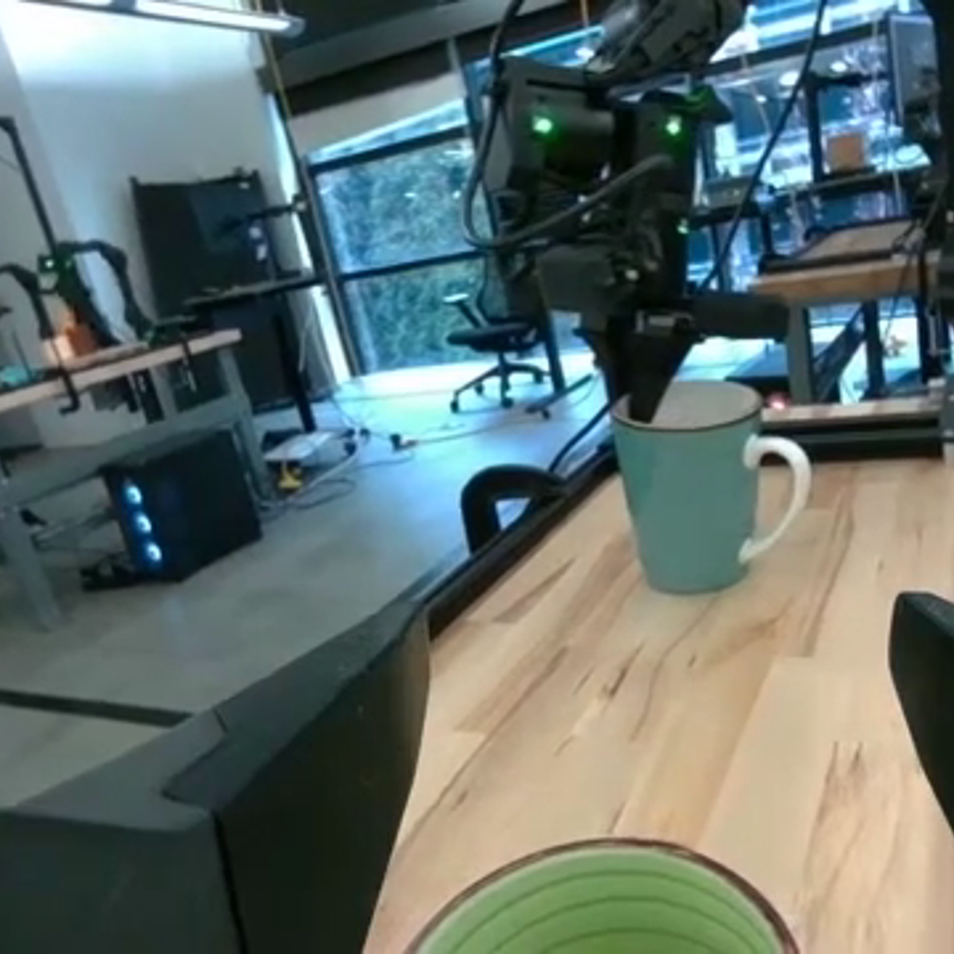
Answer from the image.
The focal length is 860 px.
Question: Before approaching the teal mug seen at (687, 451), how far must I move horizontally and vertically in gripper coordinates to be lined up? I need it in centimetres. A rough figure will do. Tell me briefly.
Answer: You'd move 6 cm right and 10 cm down.

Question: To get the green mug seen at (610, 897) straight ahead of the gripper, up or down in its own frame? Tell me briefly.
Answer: Move the gripper down.

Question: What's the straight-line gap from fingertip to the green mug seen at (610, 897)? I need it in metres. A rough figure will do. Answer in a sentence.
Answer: The Euclidean distance from the gripper fingertips to the green mug seen at (610, 897) is 0.12 m.

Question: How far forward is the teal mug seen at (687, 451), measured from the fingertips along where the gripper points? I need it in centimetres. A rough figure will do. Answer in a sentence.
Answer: In the pointing direction, the distance still to close between the jaws and the teal mug seen at (687, 451) is 40 cm.

